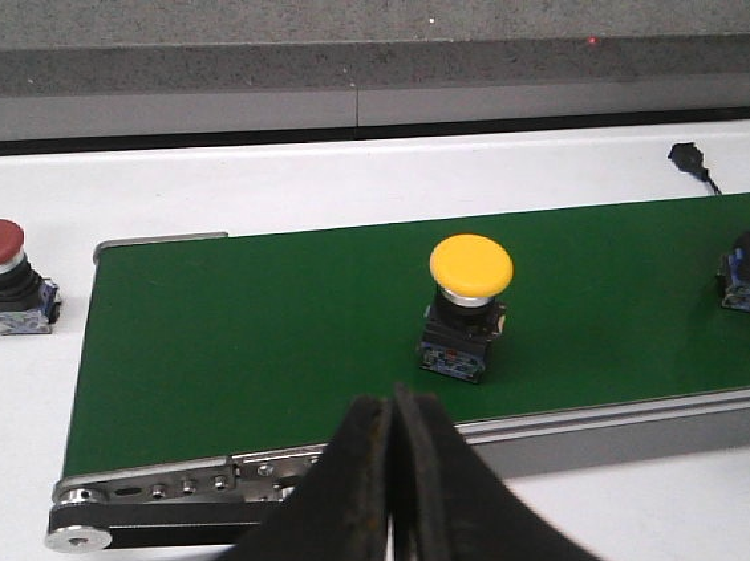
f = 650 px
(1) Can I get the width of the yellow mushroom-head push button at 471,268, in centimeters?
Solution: Around 4 cm.
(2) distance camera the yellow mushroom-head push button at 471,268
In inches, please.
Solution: Around 12 in.
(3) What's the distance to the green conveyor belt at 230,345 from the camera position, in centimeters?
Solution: Around 35 cm.
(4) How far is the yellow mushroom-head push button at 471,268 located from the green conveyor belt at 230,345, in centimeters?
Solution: Around 14 cm.
